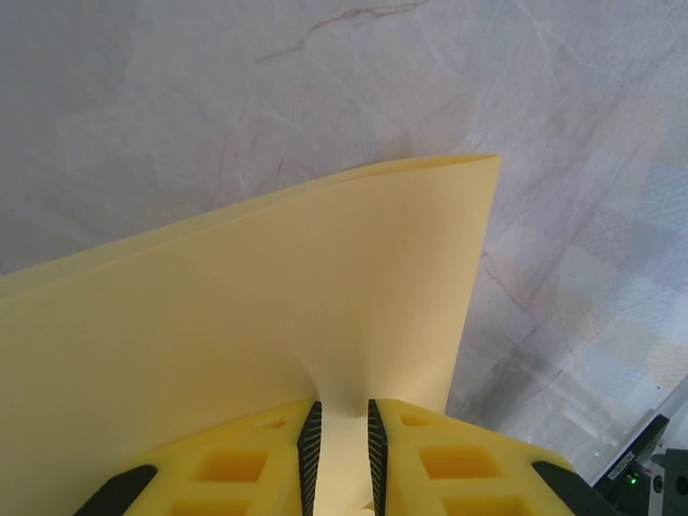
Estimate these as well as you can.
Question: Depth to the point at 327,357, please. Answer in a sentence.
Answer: Its depth is about 8.6 centimetres.

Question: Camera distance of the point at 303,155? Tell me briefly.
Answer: About 6.4 centimetres from the camera.

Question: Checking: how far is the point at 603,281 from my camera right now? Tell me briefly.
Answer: Depth: 17.0 centimetres.

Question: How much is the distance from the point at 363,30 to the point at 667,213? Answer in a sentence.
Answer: That's roughly 18.4 centimetres.

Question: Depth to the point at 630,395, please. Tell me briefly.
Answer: Estimated at 31.4 centimetres.

